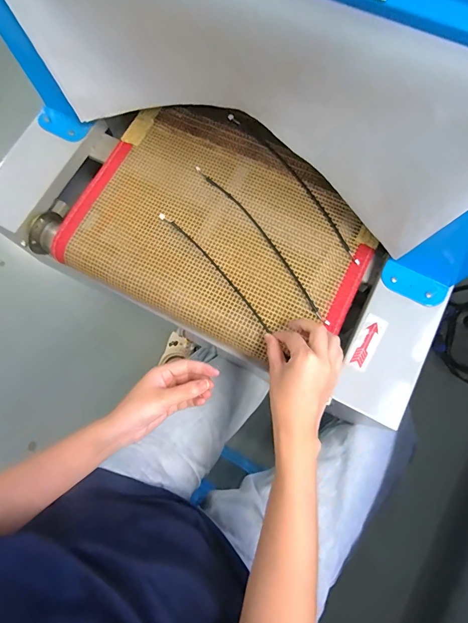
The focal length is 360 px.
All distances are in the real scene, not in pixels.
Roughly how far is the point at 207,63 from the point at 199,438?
469mm

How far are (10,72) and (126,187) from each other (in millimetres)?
2185

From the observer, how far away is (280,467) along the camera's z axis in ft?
1.10

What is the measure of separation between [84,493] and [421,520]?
0.99 meters

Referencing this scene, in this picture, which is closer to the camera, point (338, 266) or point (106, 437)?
point (106, 437)

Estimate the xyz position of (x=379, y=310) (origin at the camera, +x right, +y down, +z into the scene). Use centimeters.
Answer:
(17.8, -0.1, 43.3)

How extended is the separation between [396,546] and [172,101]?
121.1 centimetres

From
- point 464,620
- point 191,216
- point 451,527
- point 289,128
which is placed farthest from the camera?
point 451,527

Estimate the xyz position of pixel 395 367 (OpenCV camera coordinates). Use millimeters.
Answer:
(189, 66, 417)

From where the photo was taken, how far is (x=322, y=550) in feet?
1.47

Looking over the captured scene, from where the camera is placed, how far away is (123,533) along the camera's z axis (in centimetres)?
37.7

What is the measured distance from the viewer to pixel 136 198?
1.616 ft

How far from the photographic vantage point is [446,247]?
36.5 cm

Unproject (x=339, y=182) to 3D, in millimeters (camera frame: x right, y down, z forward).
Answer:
(129, -159, 436)

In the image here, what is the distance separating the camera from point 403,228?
383 mm

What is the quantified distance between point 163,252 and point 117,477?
296 millimetres

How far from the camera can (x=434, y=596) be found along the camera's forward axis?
0.89 m

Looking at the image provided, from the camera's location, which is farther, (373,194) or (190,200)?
(190,200)

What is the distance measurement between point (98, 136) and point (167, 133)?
4.38 inches

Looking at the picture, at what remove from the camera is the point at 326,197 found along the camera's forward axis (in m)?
0.48

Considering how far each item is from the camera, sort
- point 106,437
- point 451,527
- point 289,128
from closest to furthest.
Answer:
point 106,437
point 289,128
point 451,527

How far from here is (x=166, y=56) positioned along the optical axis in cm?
37.1
